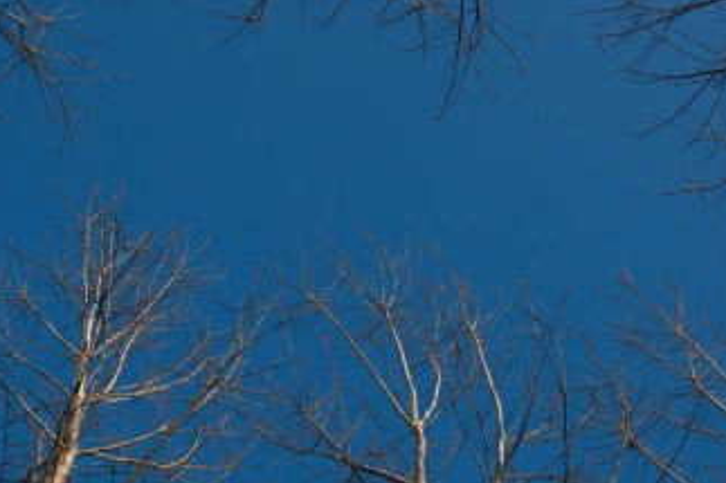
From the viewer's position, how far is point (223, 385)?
4.98 metres

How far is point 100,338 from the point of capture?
205 inches

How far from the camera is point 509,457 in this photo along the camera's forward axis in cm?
547

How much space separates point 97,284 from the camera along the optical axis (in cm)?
548
